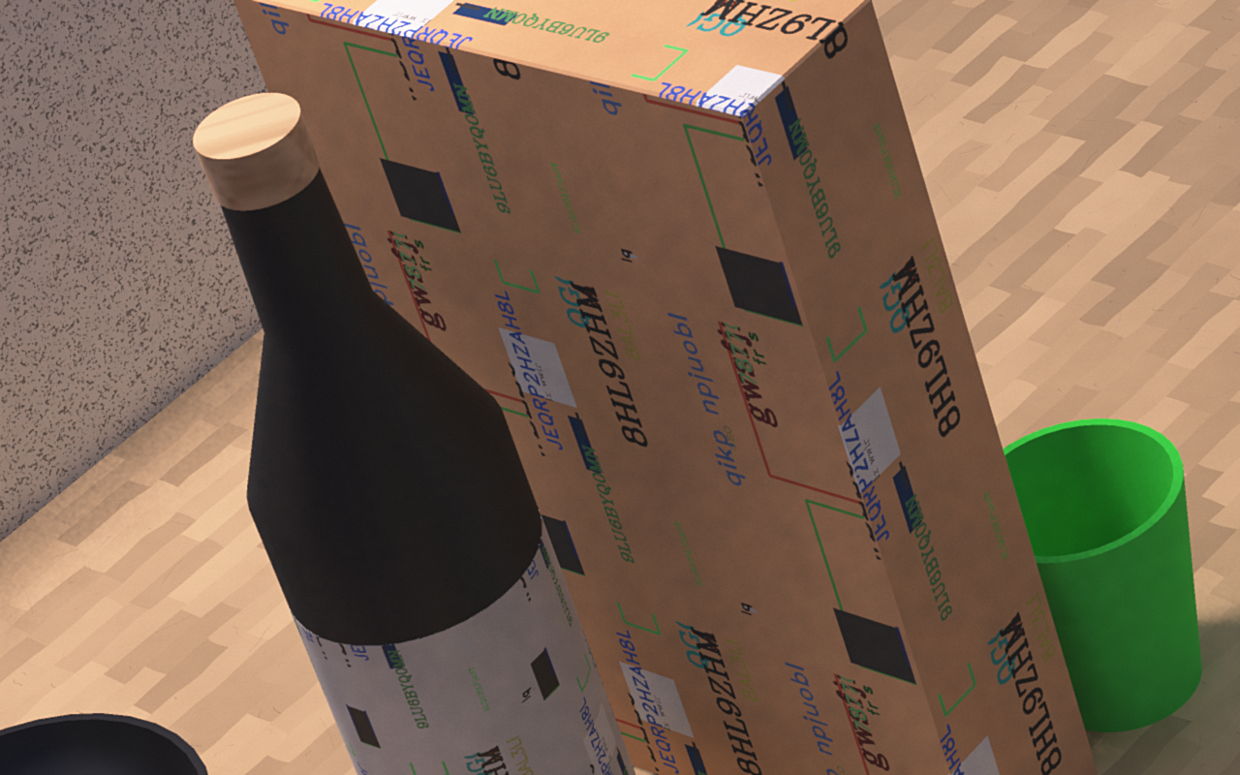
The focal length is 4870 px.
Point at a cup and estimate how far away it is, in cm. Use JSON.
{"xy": [1113, 565], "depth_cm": 142.1}
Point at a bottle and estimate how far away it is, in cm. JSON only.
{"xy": [394, 499], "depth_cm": 132.7}
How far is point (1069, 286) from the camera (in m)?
1.659
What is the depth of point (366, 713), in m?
1.373
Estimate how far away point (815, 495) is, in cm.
135.7
